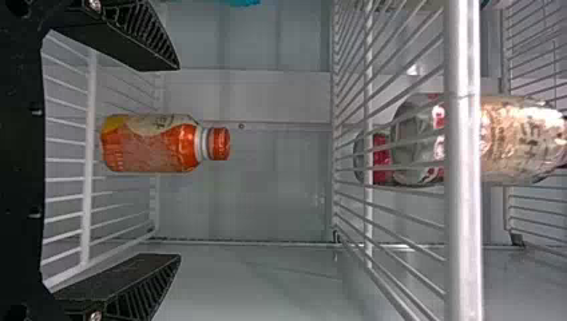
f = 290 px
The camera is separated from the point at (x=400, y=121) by 0.205 m.
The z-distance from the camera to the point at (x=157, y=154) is 0.299 m.
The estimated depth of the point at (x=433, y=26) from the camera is 0.495 m.
